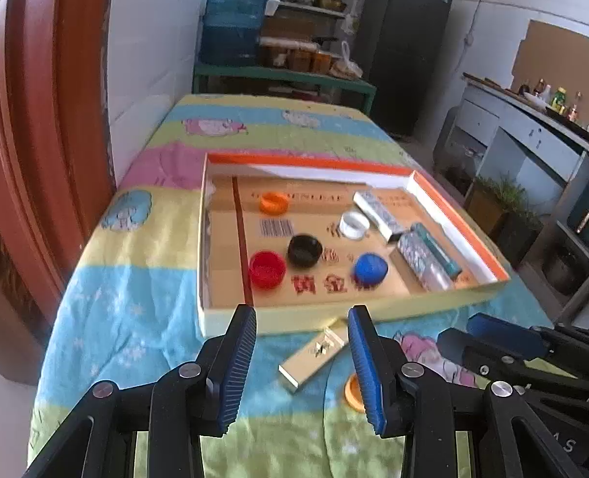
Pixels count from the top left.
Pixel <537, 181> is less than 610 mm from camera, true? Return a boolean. False
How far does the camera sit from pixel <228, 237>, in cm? 27.1
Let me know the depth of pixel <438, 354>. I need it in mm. 214
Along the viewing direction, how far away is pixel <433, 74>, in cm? 215.5
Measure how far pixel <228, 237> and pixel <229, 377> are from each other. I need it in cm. 20.1
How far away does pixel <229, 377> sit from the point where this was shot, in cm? 7.8
